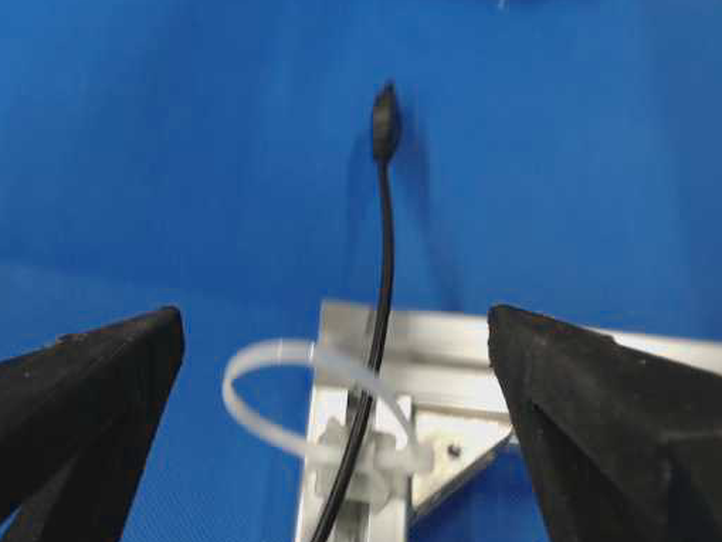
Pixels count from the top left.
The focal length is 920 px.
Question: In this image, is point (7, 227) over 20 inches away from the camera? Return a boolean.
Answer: False

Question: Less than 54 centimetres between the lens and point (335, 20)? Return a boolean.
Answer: True

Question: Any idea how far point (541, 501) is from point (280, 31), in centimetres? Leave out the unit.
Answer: 27.1

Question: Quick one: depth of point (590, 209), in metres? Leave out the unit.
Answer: 0.327

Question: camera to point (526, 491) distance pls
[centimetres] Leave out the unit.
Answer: 26.8

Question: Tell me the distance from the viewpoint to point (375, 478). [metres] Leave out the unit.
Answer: 0.232

